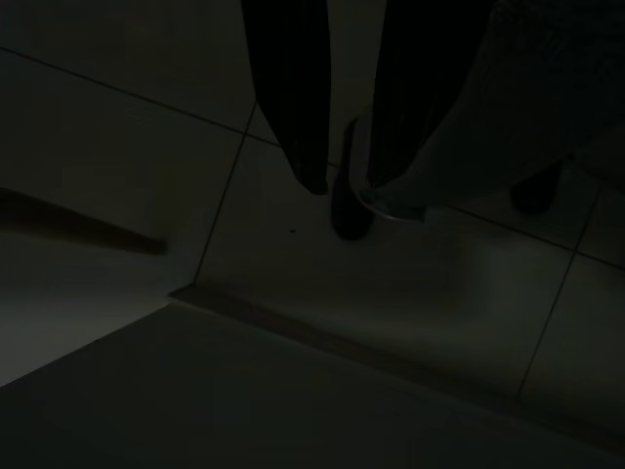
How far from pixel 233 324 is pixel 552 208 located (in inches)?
21.63

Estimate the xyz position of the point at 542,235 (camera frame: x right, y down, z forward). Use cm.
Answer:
(38.8, -0.9, 65.0)

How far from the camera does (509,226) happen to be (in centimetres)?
65.0

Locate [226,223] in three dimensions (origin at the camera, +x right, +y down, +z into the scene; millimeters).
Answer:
(-144, -30, 645)

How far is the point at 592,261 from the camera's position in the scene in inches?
25.49

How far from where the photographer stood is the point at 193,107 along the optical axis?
613 millimetres

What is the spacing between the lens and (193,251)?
622 mm

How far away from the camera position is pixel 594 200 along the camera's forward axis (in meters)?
0.63

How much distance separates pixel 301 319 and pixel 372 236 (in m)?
0.18

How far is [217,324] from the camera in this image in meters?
0.51

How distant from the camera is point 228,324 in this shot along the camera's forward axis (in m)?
0.52

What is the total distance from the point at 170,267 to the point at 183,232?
6.0cm

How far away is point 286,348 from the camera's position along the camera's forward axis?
52.1 cm

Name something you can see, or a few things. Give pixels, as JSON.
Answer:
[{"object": "tiled floor", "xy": [410, 284]}]

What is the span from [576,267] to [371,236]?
1.168 feet
